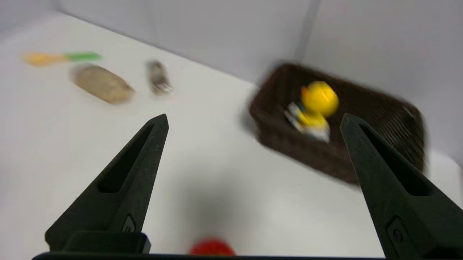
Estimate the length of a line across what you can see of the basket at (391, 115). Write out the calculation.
True span ≈ 19.7 cm
Edges: (324, 172), (354, 84)
Span in pixels = sqrt((354 - 324)^2 + (172 - 84)^2) = 93 px
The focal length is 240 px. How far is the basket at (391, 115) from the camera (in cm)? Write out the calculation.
Depth = focal length * true span / span in pixels = 240 * 19.7 / 93 = 50.8 cm
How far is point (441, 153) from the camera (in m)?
0.537
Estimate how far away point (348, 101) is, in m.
0.510
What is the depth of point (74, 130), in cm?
49.2
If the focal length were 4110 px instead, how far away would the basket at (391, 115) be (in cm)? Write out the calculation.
Depth = focal length * true span / span in pixels = 4110 * 19.7 / 93 = 870.6 cm
